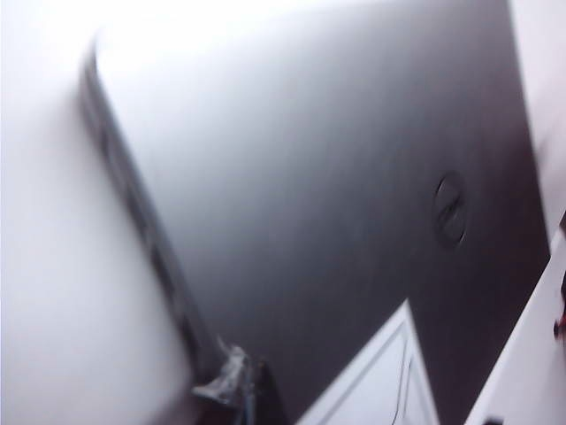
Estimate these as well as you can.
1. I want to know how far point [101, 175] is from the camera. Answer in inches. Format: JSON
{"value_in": 4.5}
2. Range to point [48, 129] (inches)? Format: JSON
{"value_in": 4.2}
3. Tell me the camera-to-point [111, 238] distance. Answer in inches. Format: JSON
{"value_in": 4.6}
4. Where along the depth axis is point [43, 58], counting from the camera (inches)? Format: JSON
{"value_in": 4.2}
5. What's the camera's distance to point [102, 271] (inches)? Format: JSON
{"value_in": 4.5}
